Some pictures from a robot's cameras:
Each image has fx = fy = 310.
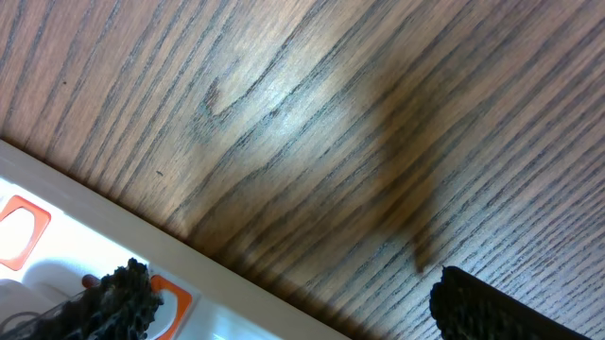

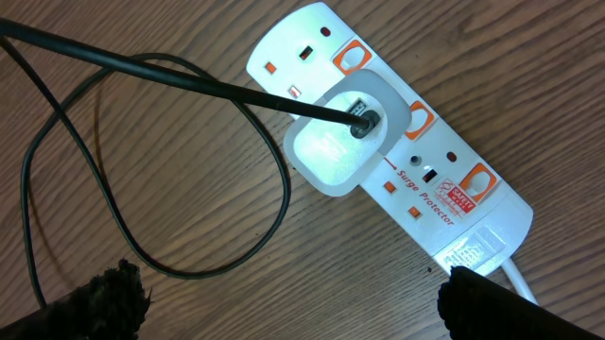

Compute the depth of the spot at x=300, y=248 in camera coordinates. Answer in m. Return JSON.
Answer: {"value_m": 0.245}
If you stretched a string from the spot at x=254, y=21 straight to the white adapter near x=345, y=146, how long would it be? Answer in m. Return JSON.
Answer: {"value_m": 0.127}
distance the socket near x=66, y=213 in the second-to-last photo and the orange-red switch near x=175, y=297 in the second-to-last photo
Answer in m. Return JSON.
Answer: {"value_m": 0.047}
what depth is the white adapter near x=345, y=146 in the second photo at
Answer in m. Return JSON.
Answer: {"value_m": 0.166}
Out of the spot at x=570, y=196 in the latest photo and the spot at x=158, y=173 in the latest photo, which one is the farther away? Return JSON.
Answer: {"value": "spot at x=158, y=173 in the latest photo"}
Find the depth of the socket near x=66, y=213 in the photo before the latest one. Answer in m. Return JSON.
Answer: {"value_m": 0.103}
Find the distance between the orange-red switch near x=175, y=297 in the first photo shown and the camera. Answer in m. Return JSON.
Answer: {"value_m": 0.101}
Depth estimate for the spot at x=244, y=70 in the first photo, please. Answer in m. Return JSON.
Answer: {"value_m": 0.102}
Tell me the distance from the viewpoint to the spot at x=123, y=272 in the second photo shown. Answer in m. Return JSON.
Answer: {"value_m": 0.081}
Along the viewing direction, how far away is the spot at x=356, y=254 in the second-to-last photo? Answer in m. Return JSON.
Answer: {"value_m": 0.112}
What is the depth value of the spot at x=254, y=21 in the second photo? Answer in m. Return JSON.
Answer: {"value_m": 0.224}
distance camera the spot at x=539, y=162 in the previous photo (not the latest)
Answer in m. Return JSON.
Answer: {"value_m": 0.095}
